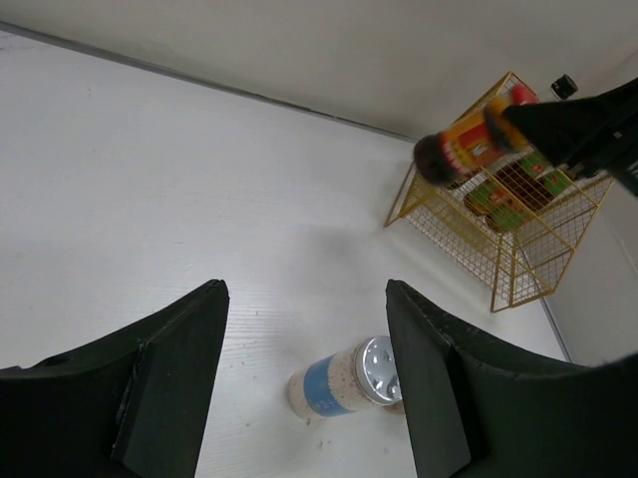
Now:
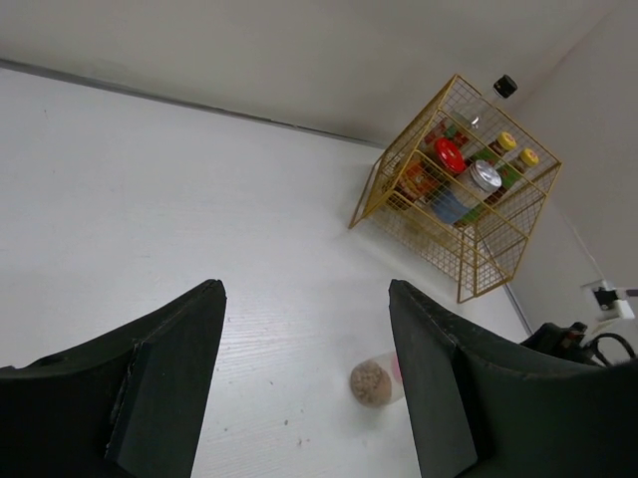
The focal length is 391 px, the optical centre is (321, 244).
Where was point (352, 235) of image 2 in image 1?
[387, 234]
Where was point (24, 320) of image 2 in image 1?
[57, 298]
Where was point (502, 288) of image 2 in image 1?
[539, 301]
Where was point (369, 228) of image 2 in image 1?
[405, 228]
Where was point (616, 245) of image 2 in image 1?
out of view
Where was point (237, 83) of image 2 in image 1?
[279, 70]
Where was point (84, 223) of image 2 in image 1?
[120, 205]
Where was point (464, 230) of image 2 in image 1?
[503, 236]
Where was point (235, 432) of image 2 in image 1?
[256, 428]
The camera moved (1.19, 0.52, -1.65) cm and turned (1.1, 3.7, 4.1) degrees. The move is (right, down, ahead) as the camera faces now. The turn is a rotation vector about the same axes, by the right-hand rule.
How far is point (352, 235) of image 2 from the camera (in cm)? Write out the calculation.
Same point in image 1: (387, 234)
Lens distortion: small
With the camera's turn undone = (387, 234) rotated by (-1.1, -3.7, -4.1) degrees = (361, 238)
Disparity in x = 361 − 352 = 9 px, too small to triangulate
Estimated depth ≈ 66.1 cm
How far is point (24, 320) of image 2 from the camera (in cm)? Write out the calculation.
Same point in image 1: (57, 298)
Lens distortion: small
With the camera's turn undone = (57, 298) rotated by (-1.1, -3.7, -4.1) degrees = (23, 329)
Disparity in y = 329 − 320 = 9 px, too small to triangulate
Estimated depth ≈ 36.5 cm
